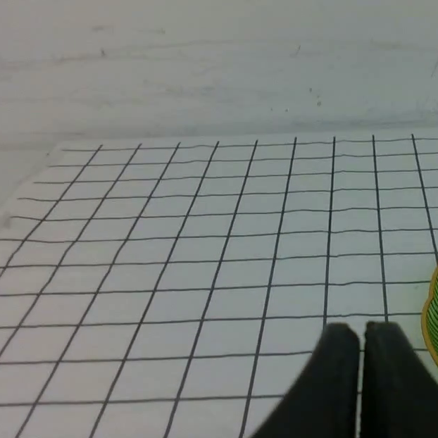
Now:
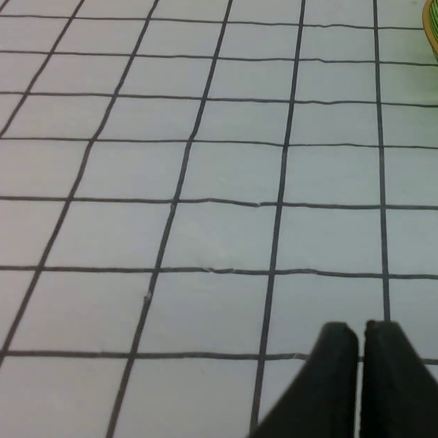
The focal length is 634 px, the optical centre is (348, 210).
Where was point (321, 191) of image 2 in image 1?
out of view
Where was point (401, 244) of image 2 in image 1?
out of view
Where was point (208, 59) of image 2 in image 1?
[251, 357]
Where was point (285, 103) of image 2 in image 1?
hidden
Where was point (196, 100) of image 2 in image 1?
[243, 400]
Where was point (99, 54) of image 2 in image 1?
[164, 359]
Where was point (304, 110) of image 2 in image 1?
hidden
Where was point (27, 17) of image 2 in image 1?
[106, 326]
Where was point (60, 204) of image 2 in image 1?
out of view
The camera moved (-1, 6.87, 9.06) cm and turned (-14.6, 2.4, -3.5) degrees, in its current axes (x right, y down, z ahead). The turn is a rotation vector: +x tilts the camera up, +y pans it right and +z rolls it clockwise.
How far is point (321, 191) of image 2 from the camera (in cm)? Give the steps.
Match in image 1: out of view, so can't triangulate
Depth by eye ~ 29.4 cm
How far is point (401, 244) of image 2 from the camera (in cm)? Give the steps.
Match in image 1: out of view, so can't triangulate
Depth by eye ~ 27.3 cm
